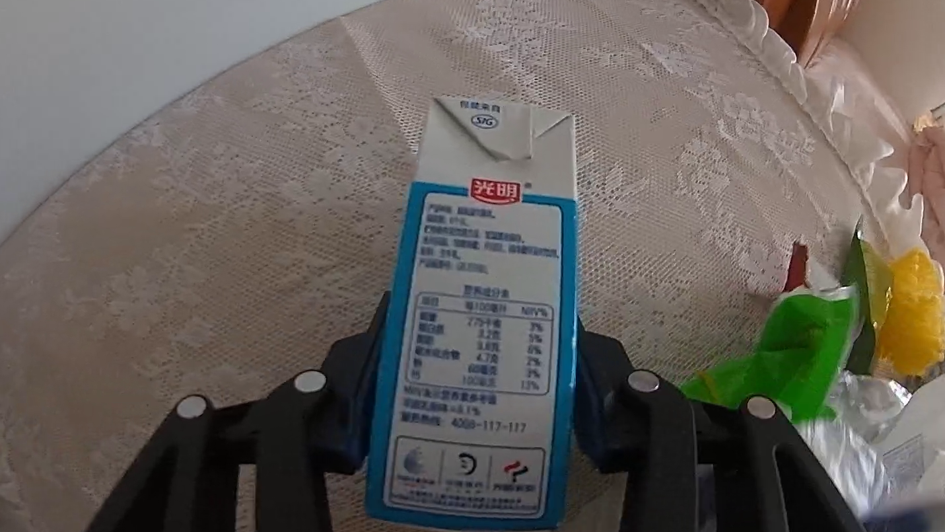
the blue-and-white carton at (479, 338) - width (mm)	39
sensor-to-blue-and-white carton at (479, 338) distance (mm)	80
